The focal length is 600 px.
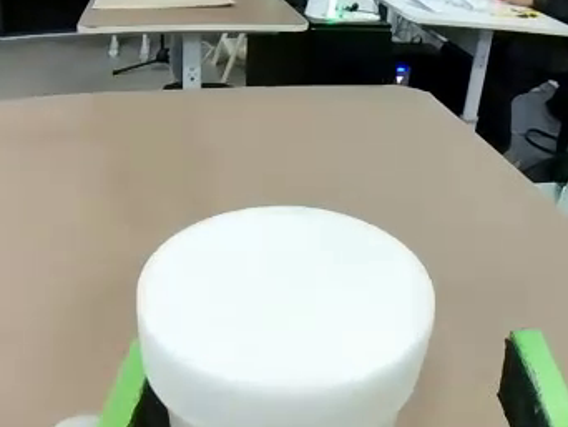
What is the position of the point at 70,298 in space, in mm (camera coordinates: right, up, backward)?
(-134, -53, -359)

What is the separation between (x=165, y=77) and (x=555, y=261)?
128.97 inches

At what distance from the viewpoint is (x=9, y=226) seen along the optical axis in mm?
425

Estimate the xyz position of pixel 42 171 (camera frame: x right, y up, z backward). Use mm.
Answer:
(-215, 34, -504)

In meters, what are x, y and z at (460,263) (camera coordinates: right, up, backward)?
(0.123, -0.036, -0.408)

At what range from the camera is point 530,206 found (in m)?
0.478

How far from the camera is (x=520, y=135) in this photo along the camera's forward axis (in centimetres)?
268.3

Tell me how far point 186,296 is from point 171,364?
0.013 meters

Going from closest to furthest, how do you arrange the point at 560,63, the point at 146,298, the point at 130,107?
the point at 146,298 < the point at 130,107 < the point at 560,63

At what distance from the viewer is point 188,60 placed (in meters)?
1.549

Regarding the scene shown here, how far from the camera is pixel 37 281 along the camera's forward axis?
372 millimetres

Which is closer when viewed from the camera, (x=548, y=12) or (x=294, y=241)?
(x=294, y=241)

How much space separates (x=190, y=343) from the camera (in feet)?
0.291

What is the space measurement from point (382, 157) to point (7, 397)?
0.386 meters

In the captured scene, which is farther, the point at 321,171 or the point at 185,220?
the point at 321,171

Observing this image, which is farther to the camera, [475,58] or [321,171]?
[475,58]

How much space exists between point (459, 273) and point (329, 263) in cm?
31.5

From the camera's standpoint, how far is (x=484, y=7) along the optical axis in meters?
1.810

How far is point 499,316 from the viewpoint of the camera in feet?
1.178

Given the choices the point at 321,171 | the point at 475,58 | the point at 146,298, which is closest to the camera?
the point at 146,298

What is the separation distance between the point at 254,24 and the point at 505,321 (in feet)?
4.185

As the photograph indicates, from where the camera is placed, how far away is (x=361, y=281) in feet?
0.333

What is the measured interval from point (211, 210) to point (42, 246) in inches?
5.15
